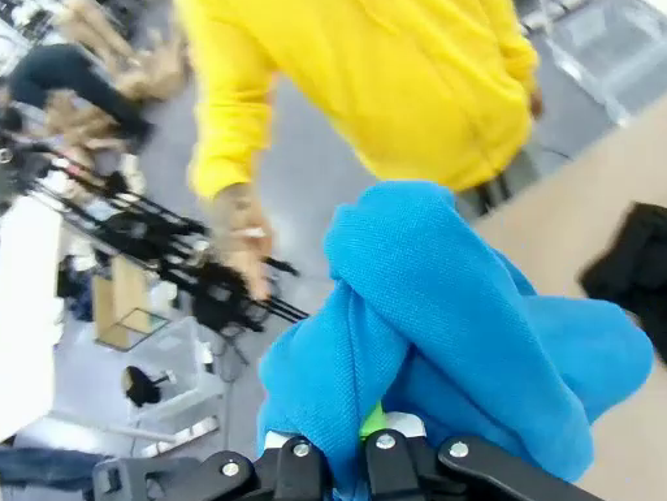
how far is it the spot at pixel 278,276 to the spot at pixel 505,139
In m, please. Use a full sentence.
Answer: Measured in 3D, the distance from the spot at pixel 278,276 to the spot at pixel 505,139 is 1.42 m.
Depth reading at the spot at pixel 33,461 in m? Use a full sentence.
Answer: Along the camera's viewing axis, the spot at pixel 33,461 is 1.75 m out.
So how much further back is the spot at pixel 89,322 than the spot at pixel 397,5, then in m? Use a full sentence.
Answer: Seen from the camera, the spot at pixel 89,322 lies further off than the spot at pixel 397,5 by about 2.22 m.
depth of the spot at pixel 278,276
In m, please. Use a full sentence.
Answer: The distance from the camera to the spot at pixel 278,276 comes out to 2.11 m.
